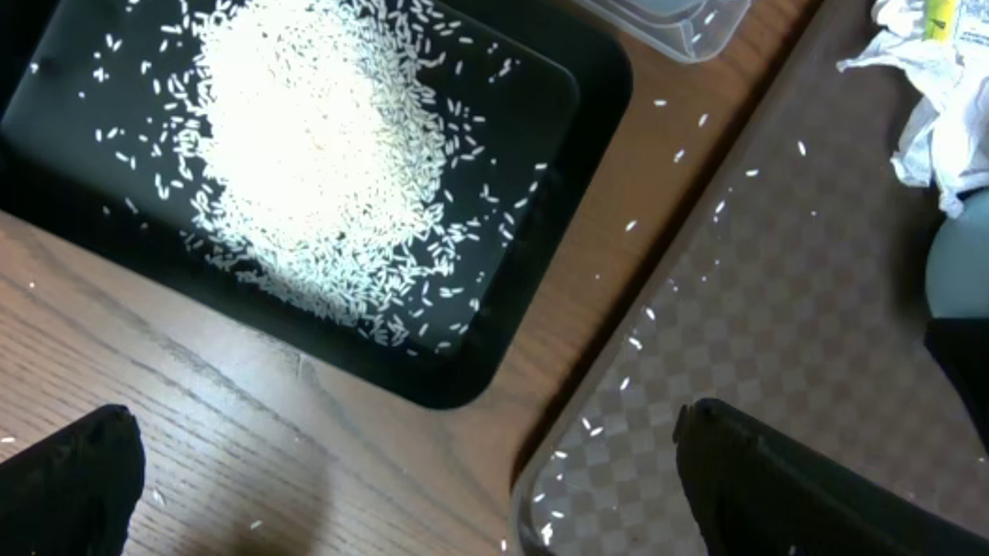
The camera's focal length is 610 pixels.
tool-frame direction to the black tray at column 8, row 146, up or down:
down
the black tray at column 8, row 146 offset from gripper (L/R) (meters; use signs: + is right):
-0.189
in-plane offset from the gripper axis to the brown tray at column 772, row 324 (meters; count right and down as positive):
0.195, 0.118
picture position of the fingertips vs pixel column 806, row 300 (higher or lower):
lower
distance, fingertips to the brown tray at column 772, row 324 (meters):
0.298
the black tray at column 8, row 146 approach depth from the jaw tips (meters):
0.203
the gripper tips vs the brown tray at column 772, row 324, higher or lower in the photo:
lower
